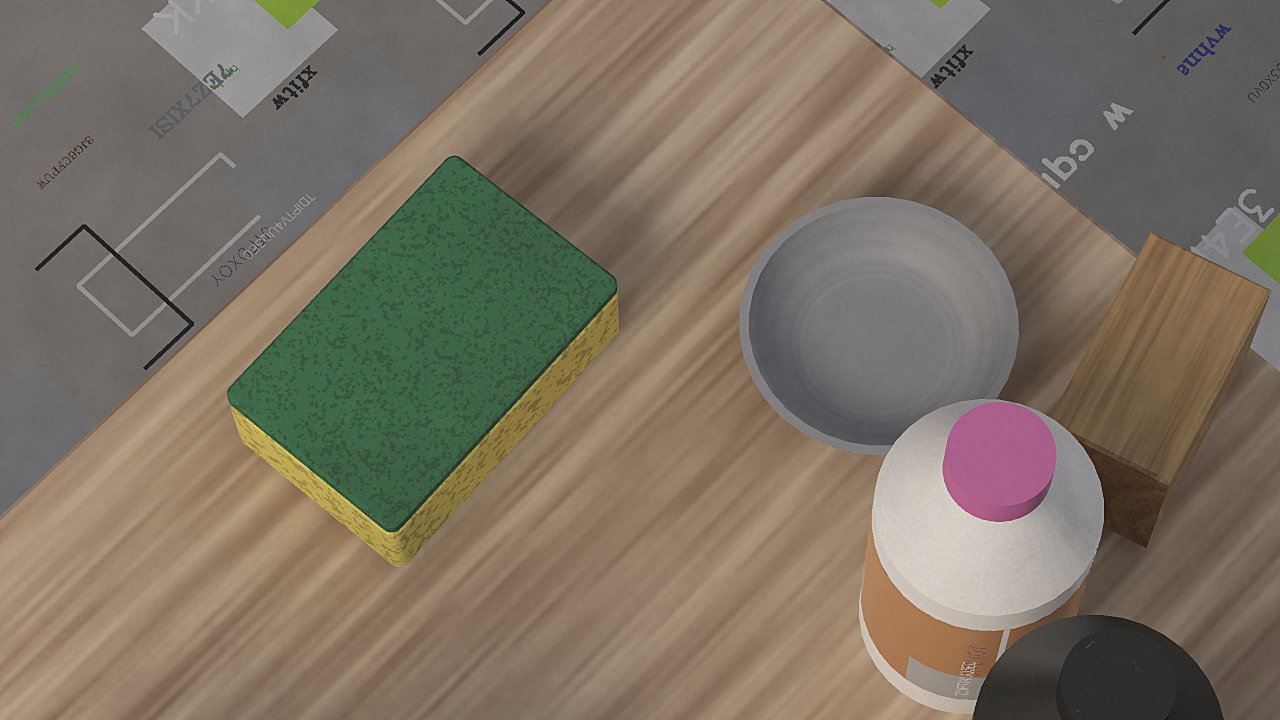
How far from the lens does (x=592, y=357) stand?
1.149 meters

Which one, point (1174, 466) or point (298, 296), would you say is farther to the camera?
point (298, 296)

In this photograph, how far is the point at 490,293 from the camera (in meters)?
1.121

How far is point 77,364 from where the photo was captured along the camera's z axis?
1.996m

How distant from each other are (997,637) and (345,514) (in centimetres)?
20.9

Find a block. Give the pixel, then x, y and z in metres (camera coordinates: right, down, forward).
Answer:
[1158, 378], at (0.153, 0.005, 1.087)

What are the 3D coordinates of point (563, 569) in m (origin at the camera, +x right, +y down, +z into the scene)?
(-0.023, 0.064, 1.128)

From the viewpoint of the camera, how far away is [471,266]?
3.688ft

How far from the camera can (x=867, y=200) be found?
3.775ft

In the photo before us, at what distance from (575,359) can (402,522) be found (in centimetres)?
8.1

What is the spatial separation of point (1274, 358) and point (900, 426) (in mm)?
892

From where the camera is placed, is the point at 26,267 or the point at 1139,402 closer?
the point at 1139,402

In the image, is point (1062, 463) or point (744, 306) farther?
point (744, 306)

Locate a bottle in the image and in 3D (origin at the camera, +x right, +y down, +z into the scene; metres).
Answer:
(974, 545), at (0.092, 0.051, 1.008)

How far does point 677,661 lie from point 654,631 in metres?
0.012

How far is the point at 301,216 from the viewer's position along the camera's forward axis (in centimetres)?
202.8

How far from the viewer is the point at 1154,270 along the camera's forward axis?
110.0 cm

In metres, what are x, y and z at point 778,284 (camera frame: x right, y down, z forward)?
(0.043, -0.024, 1.150)

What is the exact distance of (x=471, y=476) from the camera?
112.4cm
